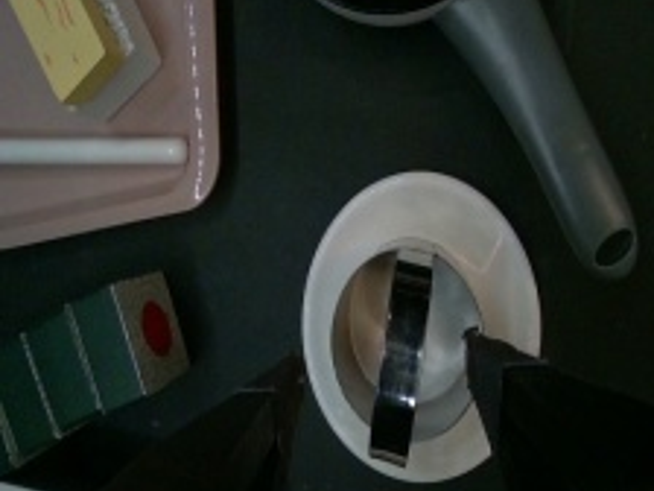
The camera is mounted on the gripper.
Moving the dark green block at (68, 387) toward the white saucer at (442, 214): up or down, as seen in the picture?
up
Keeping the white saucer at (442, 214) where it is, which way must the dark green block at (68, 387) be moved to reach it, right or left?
right
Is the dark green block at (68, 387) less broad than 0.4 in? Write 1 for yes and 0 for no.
0
